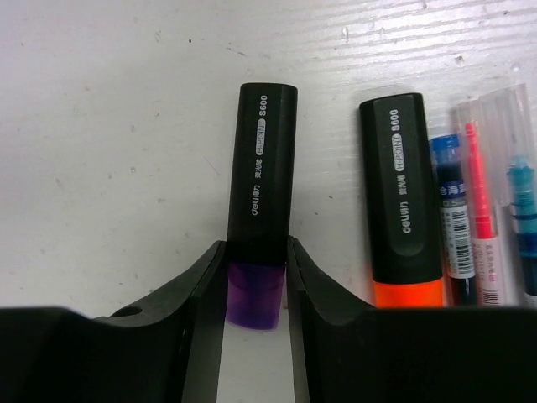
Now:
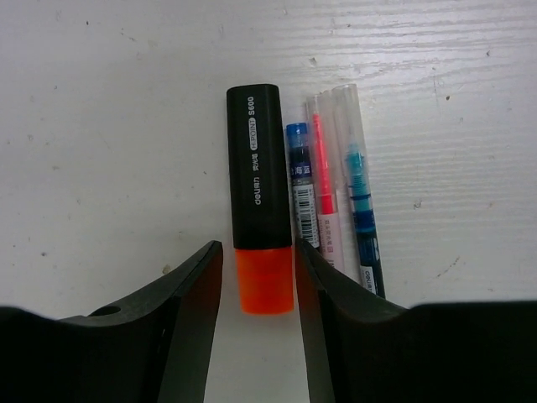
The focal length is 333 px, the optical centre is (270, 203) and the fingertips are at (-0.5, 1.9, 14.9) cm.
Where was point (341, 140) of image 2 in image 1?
[502, 151]
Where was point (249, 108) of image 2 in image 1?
[392, 123]
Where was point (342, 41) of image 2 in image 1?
[497, 33]
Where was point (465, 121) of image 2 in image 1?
out of view
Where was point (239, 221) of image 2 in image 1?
[383, 252]
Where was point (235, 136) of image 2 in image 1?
[377, 156]
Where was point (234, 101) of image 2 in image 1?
[374, 115]
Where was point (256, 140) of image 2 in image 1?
[402, 159]
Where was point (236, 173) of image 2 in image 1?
[379, 198]
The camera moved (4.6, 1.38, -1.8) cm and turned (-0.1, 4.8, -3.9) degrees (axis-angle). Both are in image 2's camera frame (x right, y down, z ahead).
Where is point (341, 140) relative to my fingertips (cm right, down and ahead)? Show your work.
Match in image 1: (502, 151)
Lens distortion: small
With the camera's turn undone = (502, 151) rotated by (0.1, -4.8, 3.9) degrees = (466, 167)
Shift in x = 466 - 341 = 125 px
Pixels from centre = 466 - 270 = 196 px
Depth = (focal length * move right - pixels from centre * move ahead) / shift = (333 * 4.6 - 196 * (-1.8)) / 125 = (1531.8 - (-352.8)) / 125 = 1884.6 / 125 = 15.1 cm
Right of the camera = (x - centre x) * depth / focal length = (341 - 270) * 15.1 / 333 = 3.2 cm
Down from the camera = (y - centre y) * depth / focal length = (140 - 203) * 15.1 / 333 = -2.9 cm
From the fingertips = (right, down, depth) - fingertips = (3.2, -2.9, 15.1) - (-0.5, 1.9, 14.9) = (3.7, -4.8, 0.2) cm
Between the fingers? no
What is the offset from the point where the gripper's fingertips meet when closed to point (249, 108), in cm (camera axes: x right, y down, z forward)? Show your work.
Match in image 1: (392, 123)
Lens distortion: small
With the camera's turn undone = (392, 123) rotated by (0.1, -4.8, 3.9) degrees = (366, 132)
Shift in x = 366 - 249 = 117 px
Pixels from centre = 366 - 270 = 96 px
Depth = (focal length * move right - pixels from centre * move ahead) / shift = (333 * 4.6 - 96 * (-1.8)) / 117 = (1531.8 - (-172.8)) / 117 = 1704.6 / 117 = 14.6 cm
Right of the camera = (x - centre x) * depth / focal length = (249 - 270) * 14.6 / 333 = -0.9 cm
Down from the camera = (y - centre y) * depth / focal length = (108 - 203) * 14.6 / 333 = -4.2 cm
From the fingertips = (right, down, depth) - fingertips = (-0.9, -4.2, 14.6) - (-0.5, 1.9, 14.9) = (-0.4, -6.1, -0.3) cm
Between the fingers? no
